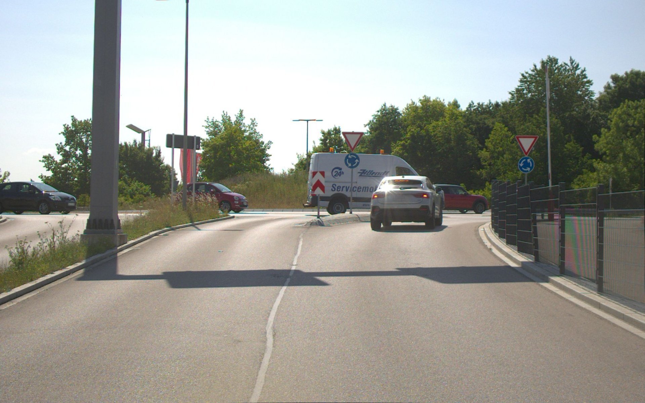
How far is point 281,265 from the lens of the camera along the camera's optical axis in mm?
20136

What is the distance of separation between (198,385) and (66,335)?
3440 mm

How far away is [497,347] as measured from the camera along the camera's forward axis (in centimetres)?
1056

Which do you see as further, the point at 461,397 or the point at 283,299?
the point at 283,299

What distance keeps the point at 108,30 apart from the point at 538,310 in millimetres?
15061

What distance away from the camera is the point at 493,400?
8.03 m

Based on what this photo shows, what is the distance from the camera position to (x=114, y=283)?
1733cm

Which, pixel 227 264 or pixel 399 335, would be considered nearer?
pixel 399 335

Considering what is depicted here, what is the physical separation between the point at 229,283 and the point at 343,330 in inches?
219

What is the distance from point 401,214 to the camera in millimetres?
32503

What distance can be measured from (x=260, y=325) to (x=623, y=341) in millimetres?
3761

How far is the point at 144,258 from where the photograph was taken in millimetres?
22163

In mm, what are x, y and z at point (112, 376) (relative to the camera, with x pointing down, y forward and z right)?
(1428, 9211, -1666)

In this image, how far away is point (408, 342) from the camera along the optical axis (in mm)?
10854

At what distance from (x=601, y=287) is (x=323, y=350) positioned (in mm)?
5972

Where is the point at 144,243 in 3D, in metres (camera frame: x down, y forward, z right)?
(1.07, 26.51, -4.06)

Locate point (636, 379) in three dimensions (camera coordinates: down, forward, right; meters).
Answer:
(1.40, 8.90, 2.44)

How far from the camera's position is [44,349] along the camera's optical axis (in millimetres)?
10771

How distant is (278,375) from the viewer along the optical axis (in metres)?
9.10

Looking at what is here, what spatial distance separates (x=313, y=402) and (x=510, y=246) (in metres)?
15.8

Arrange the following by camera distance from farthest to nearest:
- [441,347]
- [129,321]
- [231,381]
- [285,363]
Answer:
[129,321]
[441,347]
[285,363]
[231,381]

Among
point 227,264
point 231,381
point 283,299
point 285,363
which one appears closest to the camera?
point 231,381

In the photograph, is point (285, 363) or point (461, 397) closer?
point (461, 397)
